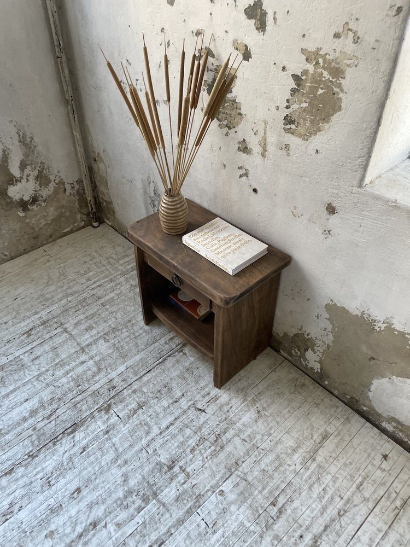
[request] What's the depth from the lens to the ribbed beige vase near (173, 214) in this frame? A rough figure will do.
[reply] 1.8m.
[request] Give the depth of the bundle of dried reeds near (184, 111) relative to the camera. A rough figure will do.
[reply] 1.6m.
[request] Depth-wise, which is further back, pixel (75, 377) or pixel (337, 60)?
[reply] Pixel (75, 377).
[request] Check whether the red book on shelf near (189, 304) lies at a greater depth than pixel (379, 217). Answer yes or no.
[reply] Yes.
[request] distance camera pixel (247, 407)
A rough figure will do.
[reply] 1.9m.
